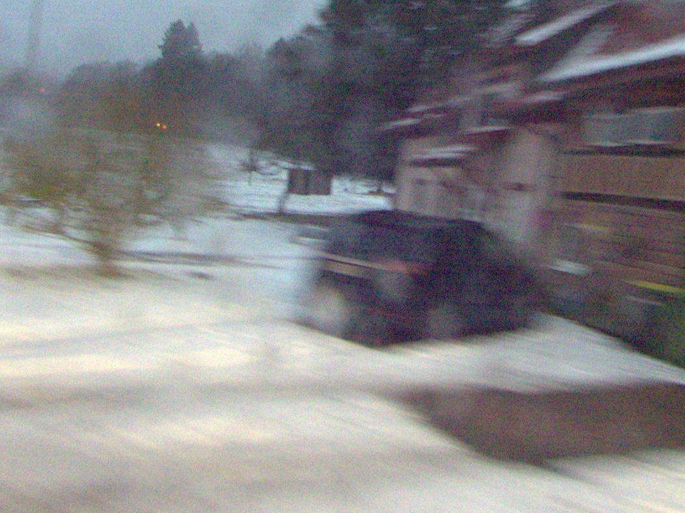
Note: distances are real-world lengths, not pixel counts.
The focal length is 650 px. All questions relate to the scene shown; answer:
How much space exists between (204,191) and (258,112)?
64.2 feet

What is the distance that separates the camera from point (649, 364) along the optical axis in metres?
8.96

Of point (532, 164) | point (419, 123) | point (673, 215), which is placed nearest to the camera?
point (673, 215)

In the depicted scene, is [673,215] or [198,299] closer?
[198,299]

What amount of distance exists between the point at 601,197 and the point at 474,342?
5.13 metres

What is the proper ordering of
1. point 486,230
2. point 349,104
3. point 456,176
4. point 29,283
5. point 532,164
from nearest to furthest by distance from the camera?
point 29,283
point 532,164
point 486,230
point 456,176
point 349,104

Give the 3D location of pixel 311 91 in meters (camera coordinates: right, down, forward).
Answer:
(-1.32, -6.79, 27.36)

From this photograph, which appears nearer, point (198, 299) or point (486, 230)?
point (198, 299)

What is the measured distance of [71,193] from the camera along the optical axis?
948 centimetres

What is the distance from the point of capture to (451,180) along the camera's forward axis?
19065mm

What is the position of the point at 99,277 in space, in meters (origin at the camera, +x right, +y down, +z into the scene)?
(-3.63, 0.29, 9.84)

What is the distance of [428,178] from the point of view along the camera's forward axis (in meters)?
20.8

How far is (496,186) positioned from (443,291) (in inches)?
352

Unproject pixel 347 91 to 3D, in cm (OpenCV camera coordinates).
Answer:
(19, -612, 2475)

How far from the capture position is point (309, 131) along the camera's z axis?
29315 mm

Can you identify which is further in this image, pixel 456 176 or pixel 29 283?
pixel 456 176

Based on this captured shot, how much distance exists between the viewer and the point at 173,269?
11.8 meters

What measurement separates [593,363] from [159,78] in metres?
16.2

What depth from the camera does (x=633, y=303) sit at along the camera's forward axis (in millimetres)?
11155

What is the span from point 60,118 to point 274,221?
18.1 metres

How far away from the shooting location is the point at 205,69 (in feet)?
64.3

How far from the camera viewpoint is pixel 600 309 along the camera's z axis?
11.1 m

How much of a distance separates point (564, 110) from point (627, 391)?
24.2ft
